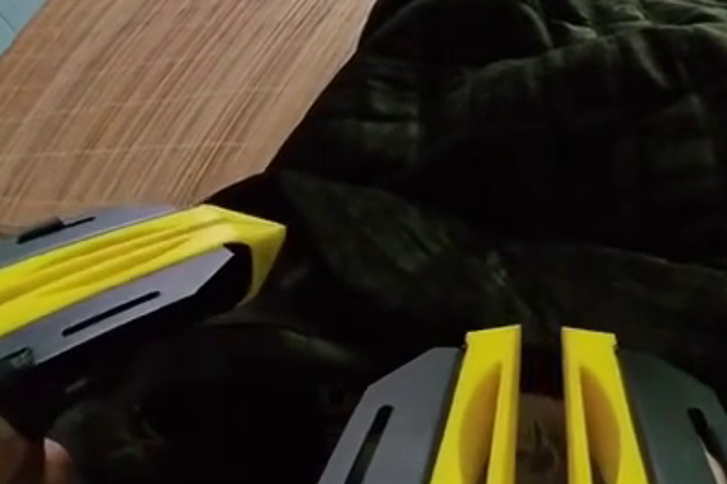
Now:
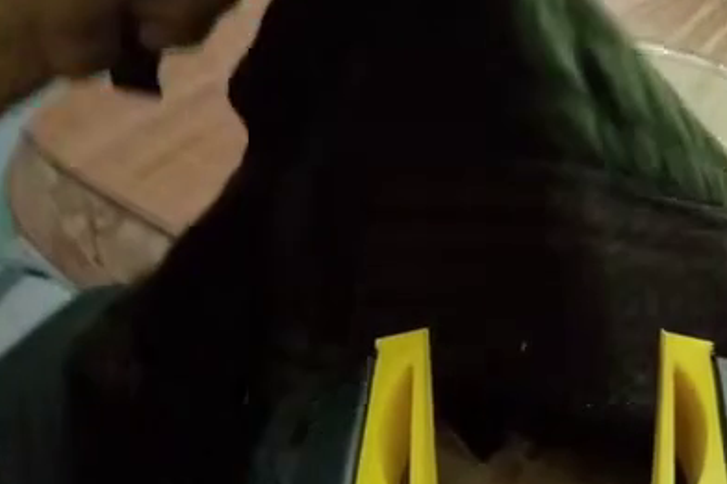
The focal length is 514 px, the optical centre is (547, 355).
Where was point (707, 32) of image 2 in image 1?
out of view
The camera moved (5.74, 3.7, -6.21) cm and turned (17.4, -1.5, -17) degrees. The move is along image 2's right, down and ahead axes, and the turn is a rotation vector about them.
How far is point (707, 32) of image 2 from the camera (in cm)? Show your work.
Match in image 1: out of view, so can't triangulate
Estimated depth ≈ 78.7 cm
